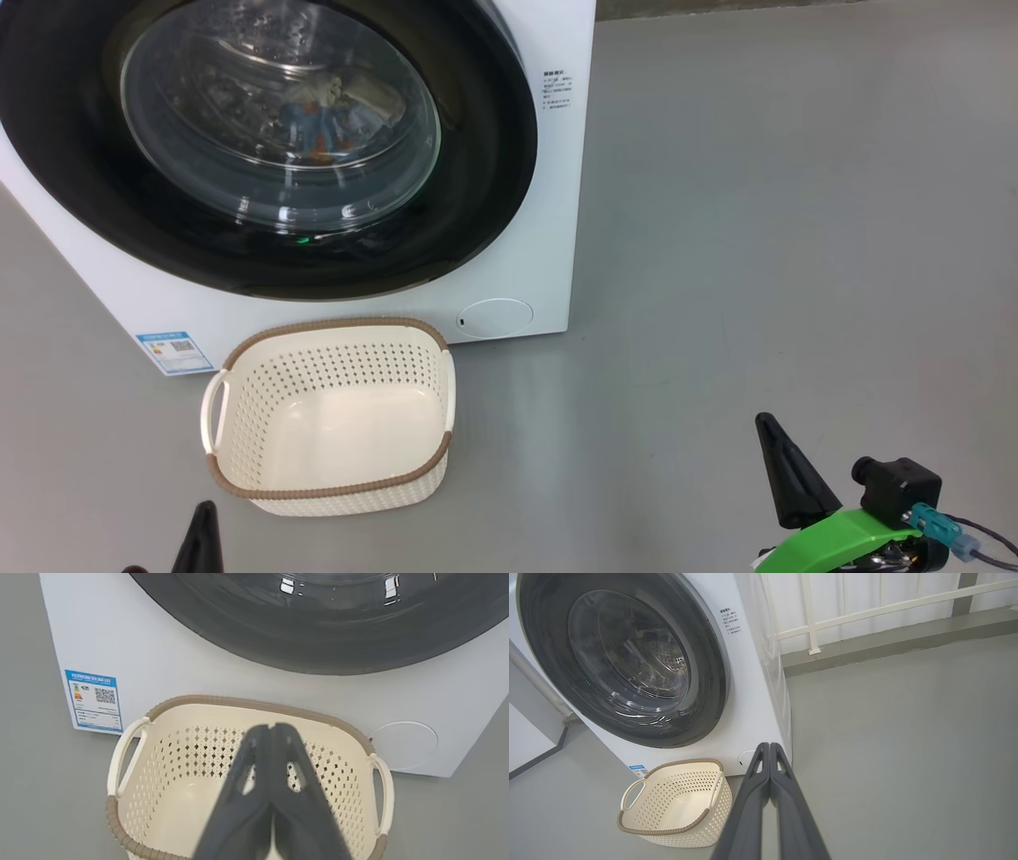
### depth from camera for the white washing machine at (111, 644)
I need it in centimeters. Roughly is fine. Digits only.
51

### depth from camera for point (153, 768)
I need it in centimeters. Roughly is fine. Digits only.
54

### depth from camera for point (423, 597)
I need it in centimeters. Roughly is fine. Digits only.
40

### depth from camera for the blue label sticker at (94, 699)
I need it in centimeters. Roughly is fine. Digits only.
58

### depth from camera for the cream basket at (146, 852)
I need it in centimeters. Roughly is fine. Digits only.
39

